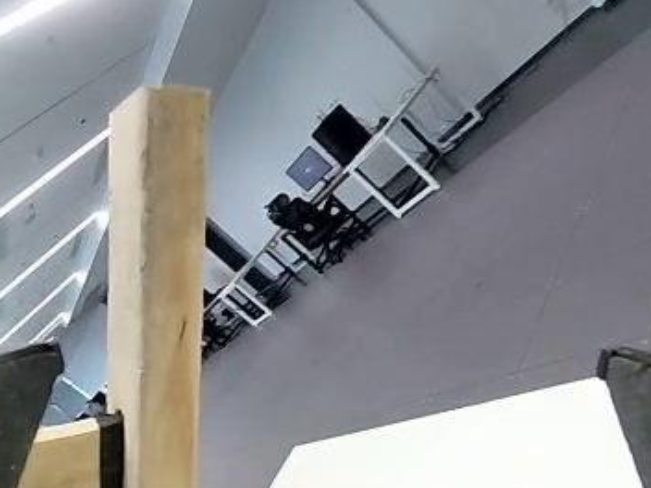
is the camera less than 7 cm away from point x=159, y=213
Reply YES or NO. NO.
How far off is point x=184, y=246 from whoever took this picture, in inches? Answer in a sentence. The z-distance from the camera to point x=184, y=246 is 5.0 in.
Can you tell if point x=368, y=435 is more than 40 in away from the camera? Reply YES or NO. NO.
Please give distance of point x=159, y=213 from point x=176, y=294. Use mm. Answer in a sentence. Between point x=159, y=213 and point x=176, y=294, the distance is 18 mm.
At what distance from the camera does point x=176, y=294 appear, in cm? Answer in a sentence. In this image, the depth of point x=176, y=294 is roughly 12.5 cm.
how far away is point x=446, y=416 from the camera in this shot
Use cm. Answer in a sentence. In this image, the depth of point x=446, y=416 is roughly 57.2 cm.
